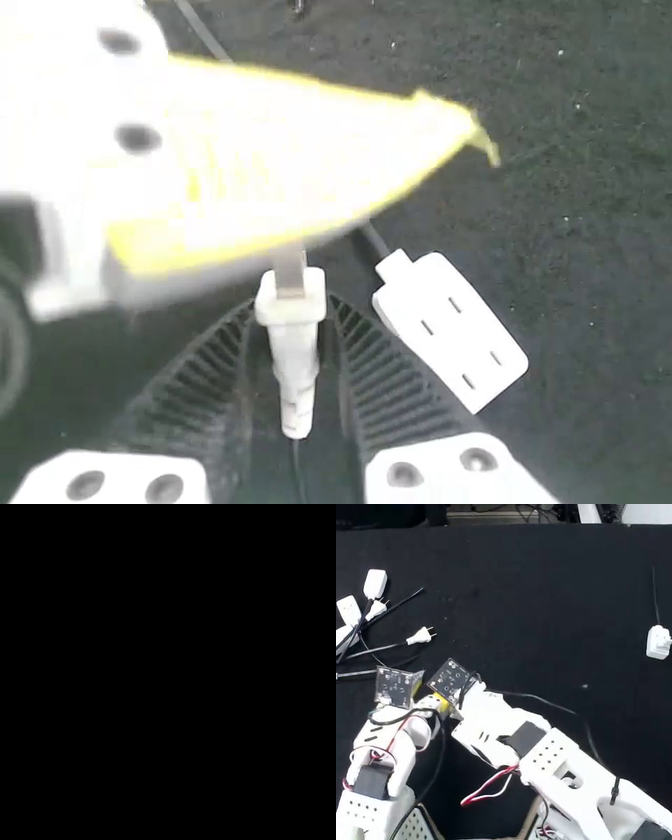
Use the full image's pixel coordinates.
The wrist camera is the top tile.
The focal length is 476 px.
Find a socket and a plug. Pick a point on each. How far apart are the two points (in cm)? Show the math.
Socket: pixel (452, 339), depth ≈ 15.3 cm
Plug: pixel (297, 368), depth ≈ 11.8 cm
Difference across the image ≈ 4.7 cm
Depth difference = 15.3 - 11.8 = 3.5 cm
Distance = sqrt(difference across the image^2 + depth difference^2) = sqrt(4.7^2 + 3.5^2) = 5.9 cm
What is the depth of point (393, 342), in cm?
10.6
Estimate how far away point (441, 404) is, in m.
0.09
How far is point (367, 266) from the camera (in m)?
0.17
